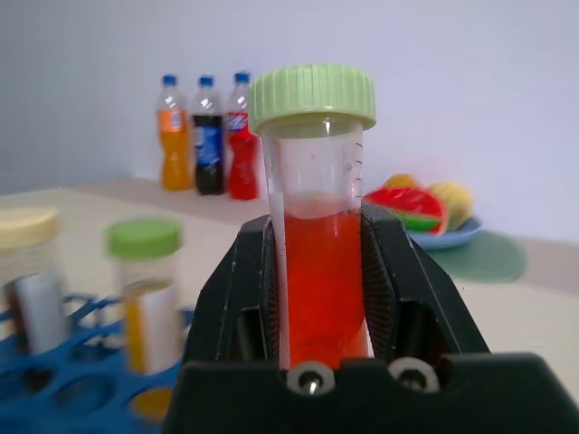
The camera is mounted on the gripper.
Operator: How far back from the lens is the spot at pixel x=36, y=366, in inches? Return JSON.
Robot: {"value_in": 7.1}
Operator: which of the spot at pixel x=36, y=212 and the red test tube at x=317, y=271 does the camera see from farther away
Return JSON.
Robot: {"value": "spot at pixel x=36, y=212"}
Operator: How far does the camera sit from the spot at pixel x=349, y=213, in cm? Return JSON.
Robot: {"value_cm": 8.6}
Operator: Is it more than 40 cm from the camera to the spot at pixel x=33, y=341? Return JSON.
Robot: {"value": false}
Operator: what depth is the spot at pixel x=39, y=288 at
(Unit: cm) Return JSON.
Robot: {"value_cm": 18.1}
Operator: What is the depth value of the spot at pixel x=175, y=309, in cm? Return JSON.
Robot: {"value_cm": 17.8}
